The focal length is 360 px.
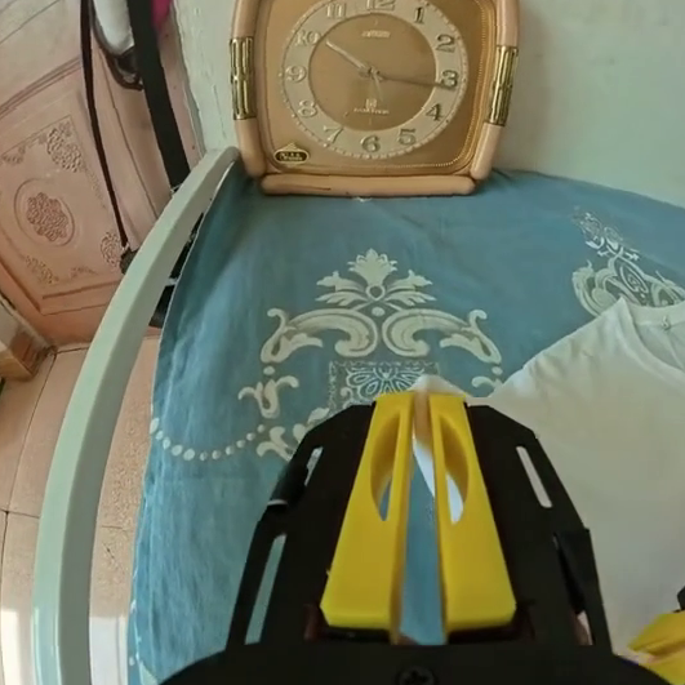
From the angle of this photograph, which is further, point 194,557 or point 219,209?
point 219,209

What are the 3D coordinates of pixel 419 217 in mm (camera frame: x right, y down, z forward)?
(137, -239, 659)

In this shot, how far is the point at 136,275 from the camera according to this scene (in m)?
0.417

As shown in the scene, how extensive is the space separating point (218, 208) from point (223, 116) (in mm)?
285

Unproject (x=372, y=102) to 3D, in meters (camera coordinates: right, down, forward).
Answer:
(0.037, -0.469, 0.633)

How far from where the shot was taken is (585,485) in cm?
33.1

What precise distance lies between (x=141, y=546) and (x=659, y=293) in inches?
36.43

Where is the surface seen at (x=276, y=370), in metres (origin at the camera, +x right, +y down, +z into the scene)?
(-0.085, 0.034, 0.464)

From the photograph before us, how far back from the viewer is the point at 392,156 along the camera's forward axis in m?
0.691

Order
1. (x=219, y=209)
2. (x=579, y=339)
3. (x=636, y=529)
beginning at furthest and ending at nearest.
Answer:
(x=219, y=209)
(x=579, y=339)
(x=636, y=529)

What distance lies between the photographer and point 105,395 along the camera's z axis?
324mm

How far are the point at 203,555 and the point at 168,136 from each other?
0.838 metres

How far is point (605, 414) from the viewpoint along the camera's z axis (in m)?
0.381

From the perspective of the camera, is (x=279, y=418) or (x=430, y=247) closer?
(x=279, y=418)

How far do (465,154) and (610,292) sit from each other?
39.9cm

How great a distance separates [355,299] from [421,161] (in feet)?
1.222

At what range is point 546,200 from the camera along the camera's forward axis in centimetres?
69.8

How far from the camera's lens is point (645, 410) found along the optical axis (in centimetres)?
37.9

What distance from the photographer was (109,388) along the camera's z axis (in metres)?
0.331

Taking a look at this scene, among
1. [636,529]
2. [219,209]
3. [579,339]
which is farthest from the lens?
[219,209]

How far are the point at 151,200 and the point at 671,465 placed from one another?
129.9 cm

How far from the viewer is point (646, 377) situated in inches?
16.18

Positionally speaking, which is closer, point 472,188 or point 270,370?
point 270,370
